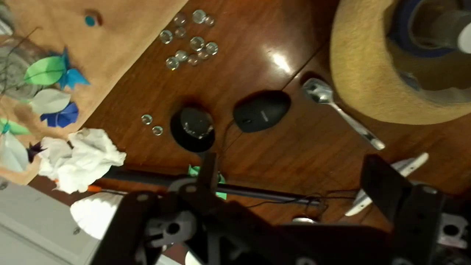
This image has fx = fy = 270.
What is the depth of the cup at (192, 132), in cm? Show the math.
Real size ≈ 9.0 cm
Opposite edges: (186, 107), (198, 153)
Apparent size = √((198 − 186)² + (153 − 107)²) = 48 px
Distance = focal length × real size ÷ apparent size = 270 × 9.0 ÷ 48 = 50.6 cm
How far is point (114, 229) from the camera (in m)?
0.09
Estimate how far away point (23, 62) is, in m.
0.43
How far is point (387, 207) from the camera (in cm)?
13.2
